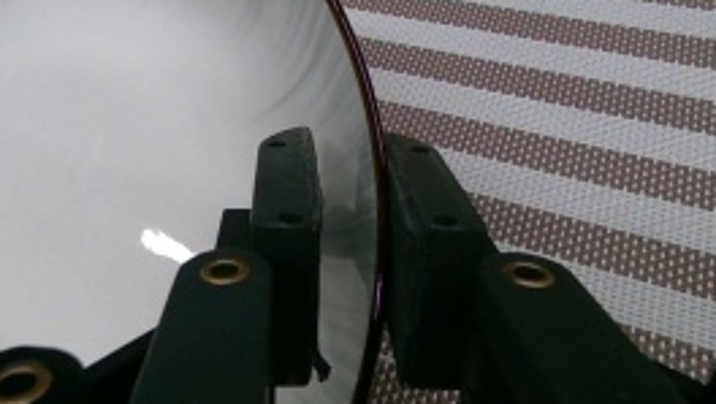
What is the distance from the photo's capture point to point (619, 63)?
172 mm

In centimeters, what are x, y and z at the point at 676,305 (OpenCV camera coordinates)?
(6.9, 2.2, 13.8)

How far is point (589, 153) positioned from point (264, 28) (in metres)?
0.090

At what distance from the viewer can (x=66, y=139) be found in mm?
155

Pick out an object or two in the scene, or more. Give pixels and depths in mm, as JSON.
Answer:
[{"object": "plate", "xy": [31, 109], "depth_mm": 155}]

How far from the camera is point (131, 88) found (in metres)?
0.149

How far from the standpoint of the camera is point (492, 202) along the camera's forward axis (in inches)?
6.02

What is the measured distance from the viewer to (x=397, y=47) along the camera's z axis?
7.11 inches

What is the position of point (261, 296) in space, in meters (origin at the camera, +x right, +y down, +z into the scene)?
(-0.011, 0.011, 0.066)

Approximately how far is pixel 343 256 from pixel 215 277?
0.105ft

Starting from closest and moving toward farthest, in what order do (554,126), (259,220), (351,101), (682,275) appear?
(259,220), (351,101), (682,275), (554,126)

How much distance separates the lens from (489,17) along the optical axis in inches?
7.24

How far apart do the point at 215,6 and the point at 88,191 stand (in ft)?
0.210

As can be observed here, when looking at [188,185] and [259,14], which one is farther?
[188,185]

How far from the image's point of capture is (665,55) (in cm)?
17.2

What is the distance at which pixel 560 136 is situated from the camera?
16.1 cm

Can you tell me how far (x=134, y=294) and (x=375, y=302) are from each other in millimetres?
84

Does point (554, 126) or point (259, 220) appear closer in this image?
point (259, 220)
